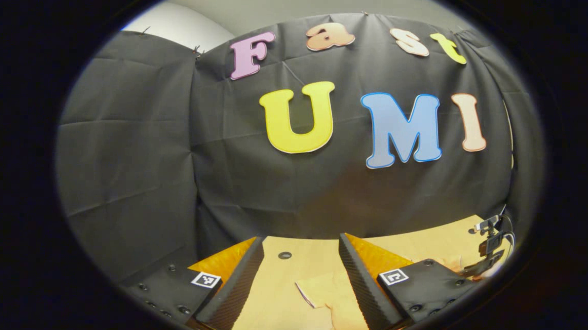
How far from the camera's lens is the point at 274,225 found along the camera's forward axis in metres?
0.77

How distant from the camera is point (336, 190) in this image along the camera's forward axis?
0.67 meters

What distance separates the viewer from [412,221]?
586 millimetres

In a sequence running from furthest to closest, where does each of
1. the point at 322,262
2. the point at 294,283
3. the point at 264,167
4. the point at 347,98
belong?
1. the point at 264,167
2. the point at 347,98
3. the point at 322,262
4. the point at 294,283

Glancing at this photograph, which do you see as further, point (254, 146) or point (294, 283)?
point (254, 146)

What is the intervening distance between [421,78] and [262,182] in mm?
976

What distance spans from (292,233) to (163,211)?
70.3cm

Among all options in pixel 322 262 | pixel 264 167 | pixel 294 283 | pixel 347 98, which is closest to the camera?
pixel 294 283

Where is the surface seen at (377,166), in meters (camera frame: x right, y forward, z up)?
(0.341, 0.612, -0.007)

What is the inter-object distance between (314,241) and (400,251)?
1.344 feet

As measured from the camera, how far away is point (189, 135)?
860 millimetres

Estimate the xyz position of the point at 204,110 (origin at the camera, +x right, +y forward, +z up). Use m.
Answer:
(-0.530, 0.819, 0.360)

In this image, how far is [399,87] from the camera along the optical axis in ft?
1.78

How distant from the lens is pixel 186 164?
32.97 inches

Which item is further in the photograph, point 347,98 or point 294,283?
point 347,98

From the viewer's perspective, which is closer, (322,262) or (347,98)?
(322,262)

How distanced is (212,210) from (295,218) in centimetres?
50.2

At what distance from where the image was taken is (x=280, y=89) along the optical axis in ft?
2.30

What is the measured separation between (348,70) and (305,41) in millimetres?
321

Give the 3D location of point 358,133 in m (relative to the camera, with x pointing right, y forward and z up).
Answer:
(0.267, 0.631, 0.146)

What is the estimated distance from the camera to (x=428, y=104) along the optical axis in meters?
0.50

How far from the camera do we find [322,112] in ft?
2.17

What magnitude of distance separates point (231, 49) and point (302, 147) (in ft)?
2.89
